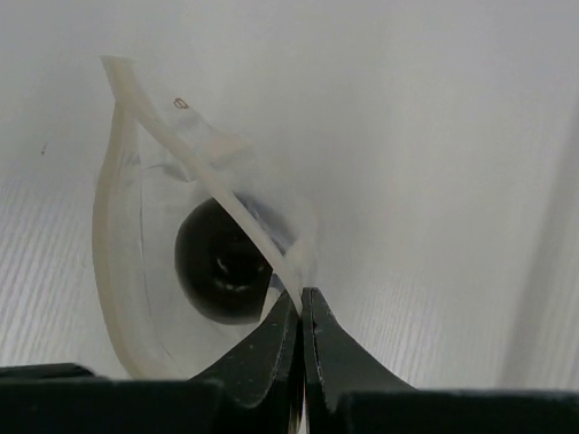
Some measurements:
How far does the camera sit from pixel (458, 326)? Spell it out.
Two hundred sixty-three millimetres.
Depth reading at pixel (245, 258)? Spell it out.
One hundred ninety-four millimetres.
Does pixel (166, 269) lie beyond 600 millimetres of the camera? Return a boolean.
False
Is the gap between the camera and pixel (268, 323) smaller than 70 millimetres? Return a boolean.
False
